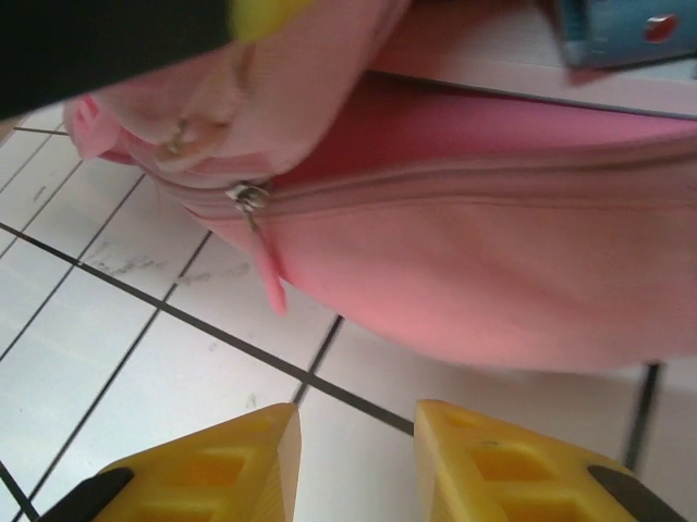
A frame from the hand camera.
Tell me the distance between the camera and the spot at <87, 377>. Use centimetres.
Approximately 21.1 cm.
How far are the spot at <220, 311> and the spot at <231, 357> from each other (centimetres)?
Approximately 2.6 cm.
I want to know how far the spot at <220, 311> is from the camera. Use centimetres.
Approximately 19.7 cm.
Ranking the spot at <313, 326> and the spot at <86, 241> by distance from the camera, which comes out farther?
The spot at <86, 241>.
Could you estimate how far the spot at <307, 485> is from the camera (centimetres)?
Approximately 13.9 cm.
The spot at <306, 362> — depth (centimetres)?
Approximately 16.4 cm.
